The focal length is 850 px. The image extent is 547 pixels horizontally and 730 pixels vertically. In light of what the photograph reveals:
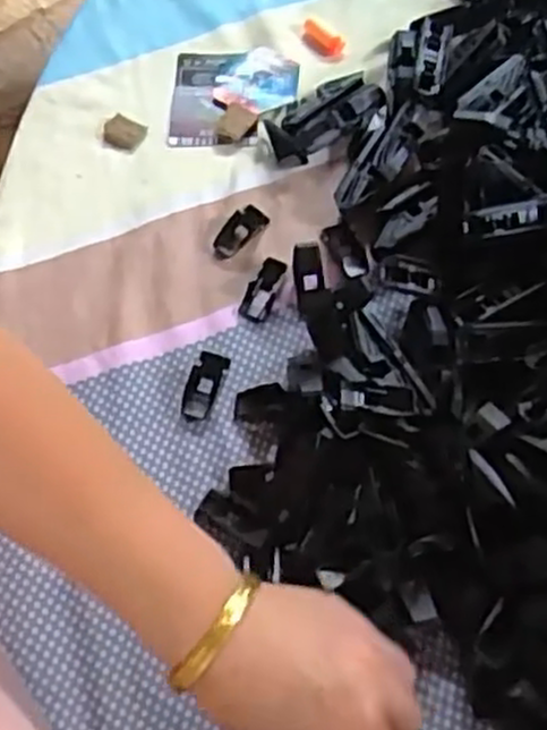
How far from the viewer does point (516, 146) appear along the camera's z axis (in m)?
0.512

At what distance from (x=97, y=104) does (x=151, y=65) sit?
0.166 ft

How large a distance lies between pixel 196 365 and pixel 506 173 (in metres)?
0.214

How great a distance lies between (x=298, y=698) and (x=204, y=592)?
2.21 inches

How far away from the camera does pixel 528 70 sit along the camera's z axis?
585 millimetres

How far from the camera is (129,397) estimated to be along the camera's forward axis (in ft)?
1.634

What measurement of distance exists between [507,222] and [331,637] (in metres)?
0.250

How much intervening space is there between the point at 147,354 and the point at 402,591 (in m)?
0.190

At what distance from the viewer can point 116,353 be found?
1.650 feet

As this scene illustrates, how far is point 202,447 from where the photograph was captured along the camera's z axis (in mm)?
493

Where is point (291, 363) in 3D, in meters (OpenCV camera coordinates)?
(0.010, -0.002, 0.511)

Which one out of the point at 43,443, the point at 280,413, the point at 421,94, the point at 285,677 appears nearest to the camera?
the point at 43,443

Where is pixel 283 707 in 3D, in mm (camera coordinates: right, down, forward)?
(3, 136, 371)

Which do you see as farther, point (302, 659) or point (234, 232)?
point (234, 232)

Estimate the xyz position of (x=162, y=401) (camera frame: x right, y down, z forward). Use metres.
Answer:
(-0.065, 0.020, 0.501)

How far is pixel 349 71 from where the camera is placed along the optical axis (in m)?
0.590

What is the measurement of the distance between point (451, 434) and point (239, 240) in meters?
0.177

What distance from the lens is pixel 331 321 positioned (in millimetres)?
514

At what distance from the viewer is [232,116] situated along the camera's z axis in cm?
56.3

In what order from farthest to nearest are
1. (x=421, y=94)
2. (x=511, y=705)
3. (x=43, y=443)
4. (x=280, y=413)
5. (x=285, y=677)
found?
(x=421, y=94) > (x=280, y=413) > (x=511, y=705) > (x=285, y=677) > (x=43, y=443)

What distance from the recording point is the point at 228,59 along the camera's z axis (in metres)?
0.602

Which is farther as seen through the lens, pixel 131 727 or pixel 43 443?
pixel 131 727

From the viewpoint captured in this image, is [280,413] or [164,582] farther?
[280,413]
